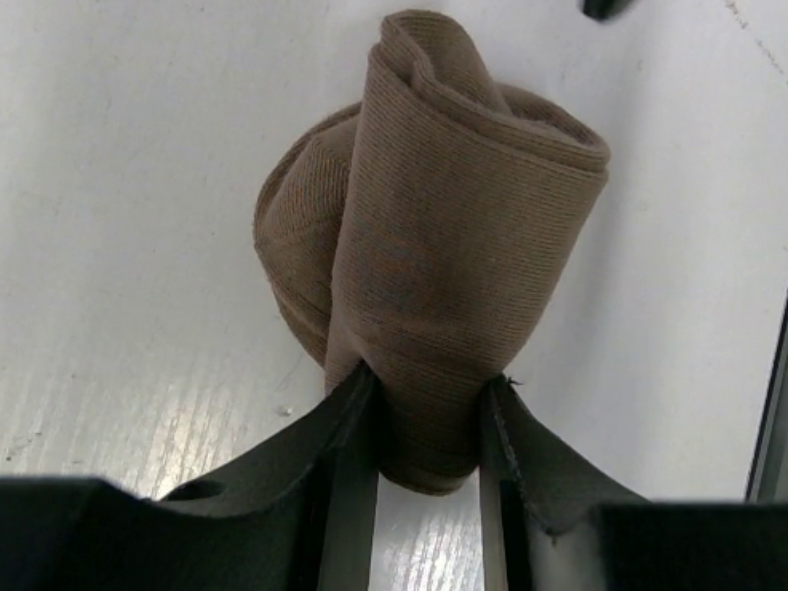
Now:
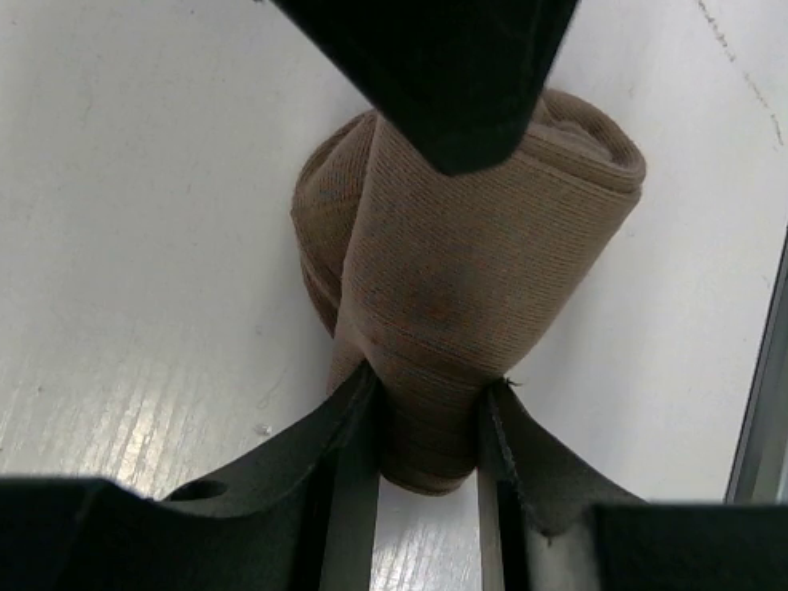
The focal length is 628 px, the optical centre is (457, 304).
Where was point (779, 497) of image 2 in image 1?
out of view
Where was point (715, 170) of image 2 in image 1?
[729, 140]
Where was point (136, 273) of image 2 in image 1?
[158, 264]
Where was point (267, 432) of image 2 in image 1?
[287, 413]
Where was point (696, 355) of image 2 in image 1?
[715, 329]
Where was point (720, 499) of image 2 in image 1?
[744, 474]
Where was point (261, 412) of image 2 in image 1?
[281, 394]
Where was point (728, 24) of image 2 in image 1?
out of view
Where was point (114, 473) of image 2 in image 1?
[143, 456]
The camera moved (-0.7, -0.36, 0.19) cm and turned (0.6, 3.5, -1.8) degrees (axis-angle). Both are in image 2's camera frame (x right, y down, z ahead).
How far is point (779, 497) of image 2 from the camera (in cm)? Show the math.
Same point in image 1: out of view, so can't triangulate
Depth by eye ≈ 19.2 cm
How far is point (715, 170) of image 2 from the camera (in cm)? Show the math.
Same point in image 1: (729, 140)
Lens distortion: small
Without the rotation = (729, 140) rotated by (-0.6, -3.5, 1.8) degrees = (689, 159)
Disparity in x = 689 - 715 = -26 px
Pixels from centre = 689 - 457 = 232 px
Depth = (focal length · move right - pixels from centre · move ahead) / disparity = (628 · (-0.7) - 232 · 0.19) / (-26) = (-439.6 - 44.08) / (-26) = -483.68 / (-26) = 18.6 cm
